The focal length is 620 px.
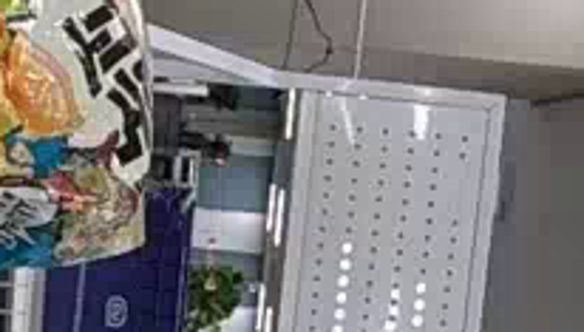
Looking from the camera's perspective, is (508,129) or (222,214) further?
(222,214)

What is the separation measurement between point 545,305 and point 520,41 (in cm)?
120.0

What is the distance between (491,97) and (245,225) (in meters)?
8.31

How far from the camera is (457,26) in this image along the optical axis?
2.27 m

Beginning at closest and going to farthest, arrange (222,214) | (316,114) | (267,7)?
1. (316,114)
2. (267,7)
3. (222,214)

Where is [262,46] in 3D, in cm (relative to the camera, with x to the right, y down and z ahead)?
(-11.6, -43.1, 225.4)

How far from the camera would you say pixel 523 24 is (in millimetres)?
2300

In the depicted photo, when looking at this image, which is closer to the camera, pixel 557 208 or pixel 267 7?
pixel 267 7

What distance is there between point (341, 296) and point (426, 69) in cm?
201.2

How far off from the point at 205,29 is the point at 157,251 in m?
1.09

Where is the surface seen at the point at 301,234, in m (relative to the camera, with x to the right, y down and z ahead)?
(0.007, 0.065, 0.595)

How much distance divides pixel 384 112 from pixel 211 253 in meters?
8.45

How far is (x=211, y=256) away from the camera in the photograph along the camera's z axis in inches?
348.19

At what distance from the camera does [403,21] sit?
2.25 m

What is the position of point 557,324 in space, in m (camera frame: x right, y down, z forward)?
(1.091, 0.668, 2.729)

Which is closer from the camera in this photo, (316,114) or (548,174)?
(316,114)

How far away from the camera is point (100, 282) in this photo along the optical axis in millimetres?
1379

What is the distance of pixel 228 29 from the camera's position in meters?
2.23

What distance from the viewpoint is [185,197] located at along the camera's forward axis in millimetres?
1495

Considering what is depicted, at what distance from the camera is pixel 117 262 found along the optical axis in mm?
1377

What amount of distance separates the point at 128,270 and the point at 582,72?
182.3cm

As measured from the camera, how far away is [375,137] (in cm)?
60.0

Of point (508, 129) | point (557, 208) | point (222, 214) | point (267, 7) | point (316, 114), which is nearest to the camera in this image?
point (316, 114)
